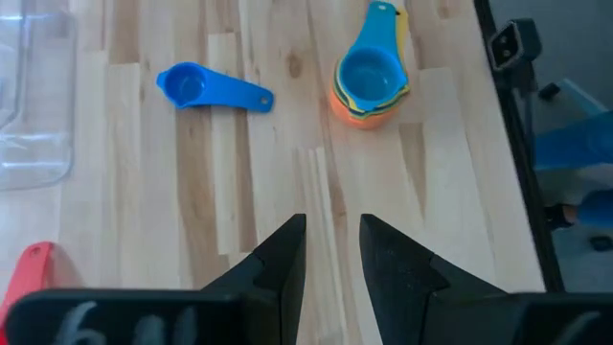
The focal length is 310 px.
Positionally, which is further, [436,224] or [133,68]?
[133,68]

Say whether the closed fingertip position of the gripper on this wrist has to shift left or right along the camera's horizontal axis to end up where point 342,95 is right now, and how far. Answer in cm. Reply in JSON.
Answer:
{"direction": "right", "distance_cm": 2.5}

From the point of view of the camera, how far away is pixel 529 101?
0.36 metres

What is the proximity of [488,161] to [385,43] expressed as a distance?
0.19 metres

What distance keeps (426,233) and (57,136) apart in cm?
45.3

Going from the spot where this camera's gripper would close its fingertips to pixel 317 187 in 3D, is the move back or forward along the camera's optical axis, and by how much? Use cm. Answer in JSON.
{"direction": "forward", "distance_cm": 25.6}

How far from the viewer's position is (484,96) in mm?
392

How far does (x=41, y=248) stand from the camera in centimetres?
33.9

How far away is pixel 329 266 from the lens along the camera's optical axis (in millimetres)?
347

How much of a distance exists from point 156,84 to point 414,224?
1.172ft

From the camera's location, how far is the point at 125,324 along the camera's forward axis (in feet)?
0.12

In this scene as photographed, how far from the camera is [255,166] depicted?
0.37 meters

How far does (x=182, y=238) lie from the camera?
1.149 feet

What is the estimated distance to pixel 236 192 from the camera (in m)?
0.36

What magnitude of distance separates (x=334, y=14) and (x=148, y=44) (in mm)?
246

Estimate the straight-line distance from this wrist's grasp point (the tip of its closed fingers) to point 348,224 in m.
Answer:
0.25

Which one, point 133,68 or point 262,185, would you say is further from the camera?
point 133,68

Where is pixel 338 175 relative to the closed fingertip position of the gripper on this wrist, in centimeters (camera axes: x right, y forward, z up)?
(2.6, 25.9, 1.8)

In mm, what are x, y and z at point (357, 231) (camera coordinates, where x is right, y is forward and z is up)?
(56, 356, -65)

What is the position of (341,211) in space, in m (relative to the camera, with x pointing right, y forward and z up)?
(0.038, 0.360, -0.042)

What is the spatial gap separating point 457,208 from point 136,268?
373 mm

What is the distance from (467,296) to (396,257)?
0.069 feet

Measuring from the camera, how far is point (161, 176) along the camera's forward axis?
14.31 inches

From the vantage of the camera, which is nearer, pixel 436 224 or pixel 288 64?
pixel 436 224

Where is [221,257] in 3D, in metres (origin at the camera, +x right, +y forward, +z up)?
(-0.097, 0.347, -0.092)
